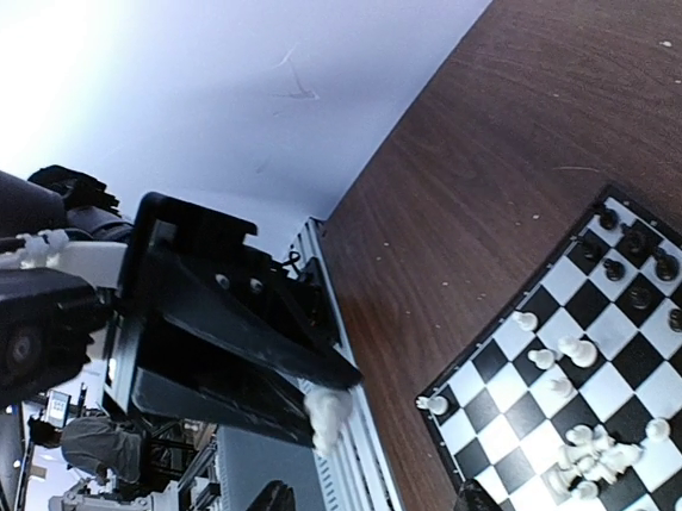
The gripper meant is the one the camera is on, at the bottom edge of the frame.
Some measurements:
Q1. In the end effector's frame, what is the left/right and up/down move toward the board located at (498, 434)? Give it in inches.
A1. Right: 4.2 inches, down: 6.0 inches.

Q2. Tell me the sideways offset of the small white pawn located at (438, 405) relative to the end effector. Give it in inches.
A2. Right: 2.6 inches.

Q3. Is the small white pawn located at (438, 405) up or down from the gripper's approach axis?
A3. Down.

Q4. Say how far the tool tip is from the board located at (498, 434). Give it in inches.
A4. Around 9.9 inches.

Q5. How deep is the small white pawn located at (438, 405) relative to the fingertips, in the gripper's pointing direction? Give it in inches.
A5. Around 8.8 inches.

